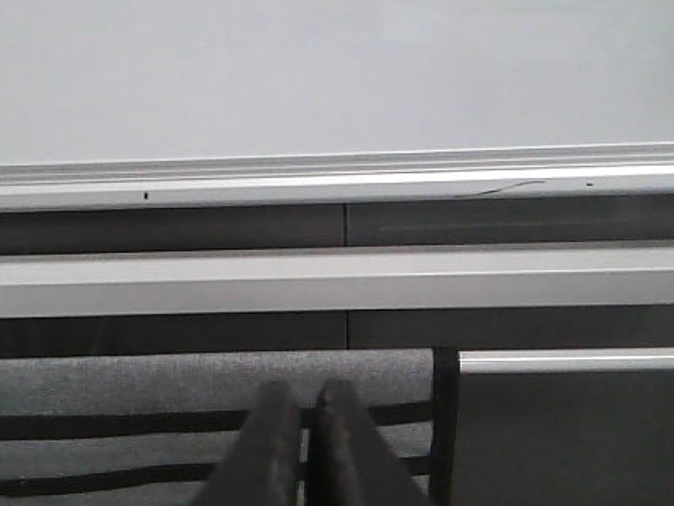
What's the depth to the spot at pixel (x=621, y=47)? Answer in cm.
That's 25.9cm.
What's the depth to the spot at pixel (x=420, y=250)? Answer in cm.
That's 31.9cm.
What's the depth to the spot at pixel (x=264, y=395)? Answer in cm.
That's 10.6cm.
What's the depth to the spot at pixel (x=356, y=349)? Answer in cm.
That's 35.1cm.
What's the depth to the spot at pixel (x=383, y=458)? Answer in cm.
That's 9.0cm.
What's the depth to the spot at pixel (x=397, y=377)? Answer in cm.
That's 35.2cm.
